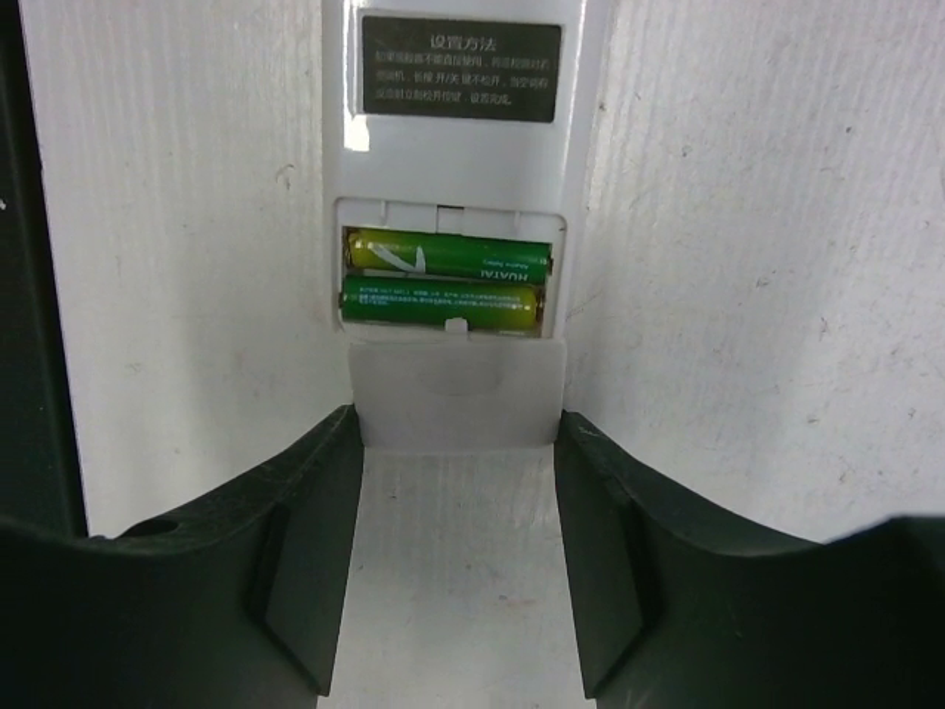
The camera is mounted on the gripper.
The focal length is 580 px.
Fingertips: closer than 30 millimeters to the green battery at (x=375, y=250)?

No.

